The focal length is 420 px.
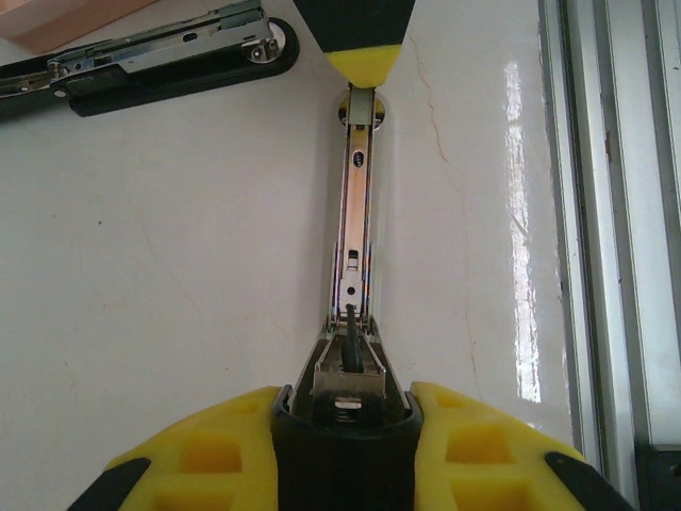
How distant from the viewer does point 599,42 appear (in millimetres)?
258

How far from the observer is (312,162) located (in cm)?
26.1

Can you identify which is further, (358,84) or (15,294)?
(15,294)

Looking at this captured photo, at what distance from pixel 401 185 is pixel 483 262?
0.07 m

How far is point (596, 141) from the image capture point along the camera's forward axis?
0.25 meters

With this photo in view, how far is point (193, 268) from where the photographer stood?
0.26 meters

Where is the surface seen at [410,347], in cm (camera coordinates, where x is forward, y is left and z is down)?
(24.6, -4.1, 5.5)

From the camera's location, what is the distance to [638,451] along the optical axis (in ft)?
0.76

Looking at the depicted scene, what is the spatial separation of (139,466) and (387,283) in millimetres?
199

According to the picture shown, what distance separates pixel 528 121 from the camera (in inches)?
10.05

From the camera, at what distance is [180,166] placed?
267 millimetres

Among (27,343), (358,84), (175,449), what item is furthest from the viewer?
(27,343)

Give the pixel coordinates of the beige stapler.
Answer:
(356, 213)

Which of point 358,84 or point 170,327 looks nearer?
point 358,84

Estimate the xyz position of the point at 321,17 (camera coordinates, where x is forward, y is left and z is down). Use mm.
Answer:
(176, 8, -100)

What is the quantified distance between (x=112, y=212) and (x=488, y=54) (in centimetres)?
25.9

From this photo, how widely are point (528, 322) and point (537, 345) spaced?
14mm

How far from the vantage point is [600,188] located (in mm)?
249

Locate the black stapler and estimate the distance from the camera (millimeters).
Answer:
(181, 84), 263 millimeters
